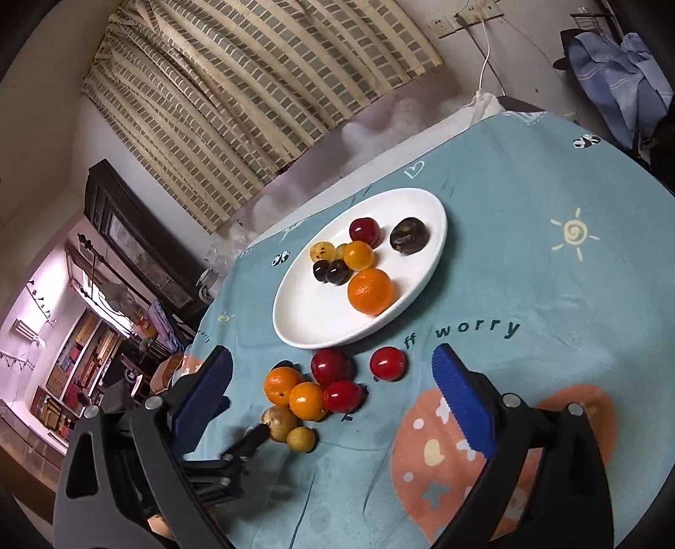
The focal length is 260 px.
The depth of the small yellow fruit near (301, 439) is 19.7 cm.
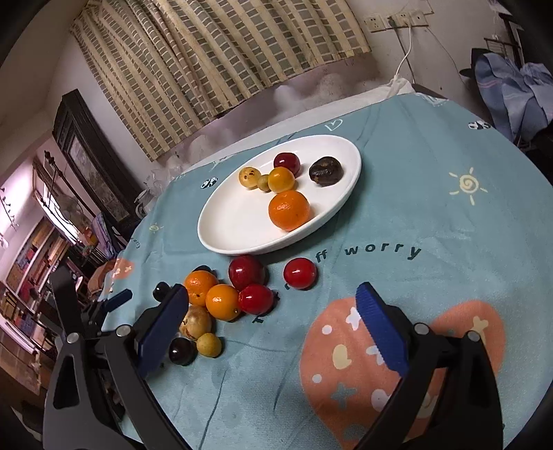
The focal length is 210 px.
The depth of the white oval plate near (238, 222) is 32.0 cm.
